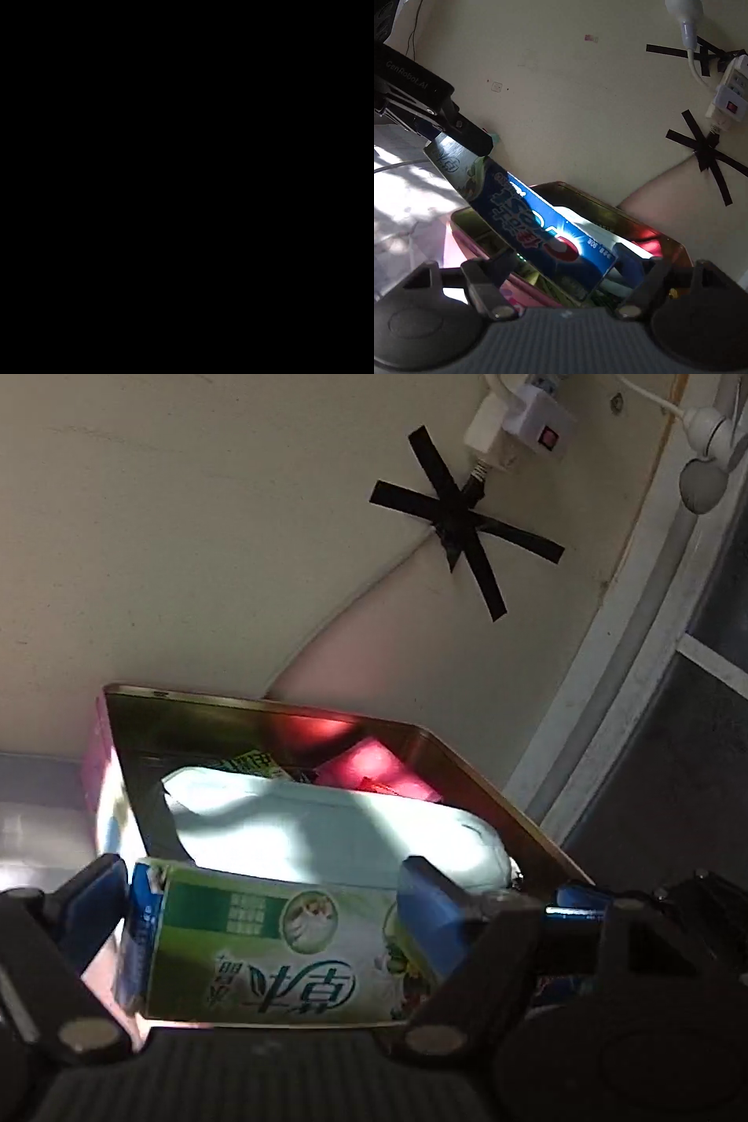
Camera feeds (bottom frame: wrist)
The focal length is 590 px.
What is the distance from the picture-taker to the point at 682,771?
58.9 cm

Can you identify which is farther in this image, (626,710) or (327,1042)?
(626,710)

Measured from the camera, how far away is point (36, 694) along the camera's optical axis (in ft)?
1.14

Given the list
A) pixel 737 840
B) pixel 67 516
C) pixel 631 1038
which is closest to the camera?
pixel 631 1038

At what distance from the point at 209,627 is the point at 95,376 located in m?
0.19

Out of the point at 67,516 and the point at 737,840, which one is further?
the point at 737,840

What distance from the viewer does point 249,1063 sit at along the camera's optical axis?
5.8 centimetres

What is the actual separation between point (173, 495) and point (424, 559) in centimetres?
21.2

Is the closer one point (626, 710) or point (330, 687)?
point (330, 687)

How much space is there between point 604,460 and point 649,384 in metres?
0.12

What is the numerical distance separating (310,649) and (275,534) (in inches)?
3.99

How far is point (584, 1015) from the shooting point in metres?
0.07

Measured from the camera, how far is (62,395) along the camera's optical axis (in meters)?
0.26

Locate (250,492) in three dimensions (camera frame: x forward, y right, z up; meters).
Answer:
(0.355, -0.077, 0.169)

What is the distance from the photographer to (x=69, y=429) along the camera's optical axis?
0.883ft

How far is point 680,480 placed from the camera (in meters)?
0.37

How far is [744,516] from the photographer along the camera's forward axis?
1.718 feet

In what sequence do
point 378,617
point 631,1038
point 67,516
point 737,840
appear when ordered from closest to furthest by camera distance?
point 631,1038
point 67,516
point 378,617
point 737,840

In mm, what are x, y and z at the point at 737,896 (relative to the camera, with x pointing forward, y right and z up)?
(215, 162, -63)

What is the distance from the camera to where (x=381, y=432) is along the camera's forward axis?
0.38 metres

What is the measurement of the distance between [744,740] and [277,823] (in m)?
0.50

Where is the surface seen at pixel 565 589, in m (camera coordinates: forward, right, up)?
(0.577, 0.205, 0.162)

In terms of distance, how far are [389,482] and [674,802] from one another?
456mm
